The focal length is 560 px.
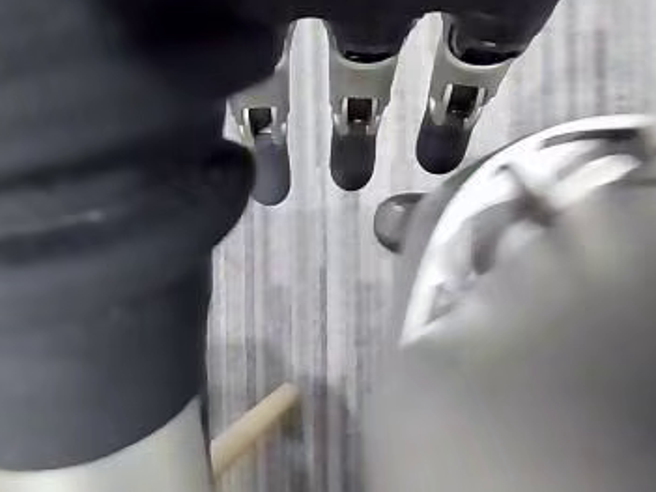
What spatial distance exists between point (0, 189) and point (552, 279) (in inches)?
3.70

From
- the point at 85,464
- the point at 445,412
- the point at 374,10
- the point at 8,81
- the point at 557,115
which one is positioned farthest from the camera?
the point at 557,115

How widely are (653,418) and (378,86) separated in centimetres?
10.9

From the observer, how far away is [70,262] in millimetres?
50

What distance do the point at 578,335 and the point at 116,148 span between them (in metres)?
0.074

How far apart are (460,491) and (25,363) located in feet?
0.209

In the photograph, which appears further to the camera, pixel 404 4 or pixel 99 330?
pixel 404 4

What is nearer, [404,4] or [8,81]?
[8,81]

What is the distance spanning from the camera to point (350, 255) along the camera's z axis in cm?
61.1

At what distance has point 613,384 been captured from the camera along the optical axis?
7.9 centimetres

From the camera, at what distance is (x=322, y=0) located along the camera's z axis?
0.074 meters

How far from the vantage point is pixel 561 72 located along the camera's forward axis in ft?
1.820

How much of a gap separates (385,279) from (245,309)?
0.165 m

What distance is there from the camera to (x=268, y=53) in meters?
0.062

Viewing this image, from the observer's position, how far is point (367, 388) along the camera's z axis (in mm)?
608

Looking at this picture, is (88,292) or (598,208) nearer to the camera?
(88,292)

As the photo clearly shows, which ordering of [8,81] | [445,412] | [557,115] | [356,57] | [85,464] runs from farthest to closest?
[557,115], [356,57], [445,412], [85,464], [8,81]

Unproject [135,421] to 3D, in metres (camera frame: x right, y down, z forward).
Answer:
(-0.021, 0.019, 0.062)

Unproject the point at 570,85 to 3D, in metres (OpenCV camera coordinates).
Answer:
(0.240, -0.159, 0.554)

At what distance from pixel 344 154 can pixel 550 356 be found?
111 mm

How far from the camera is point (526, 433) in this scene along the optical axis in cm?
8.4

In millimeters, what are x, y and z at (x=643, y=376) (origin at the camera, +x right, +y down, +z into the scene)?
(43, 18, 77)

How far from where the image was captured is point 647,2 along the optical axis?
53.6 centimetres
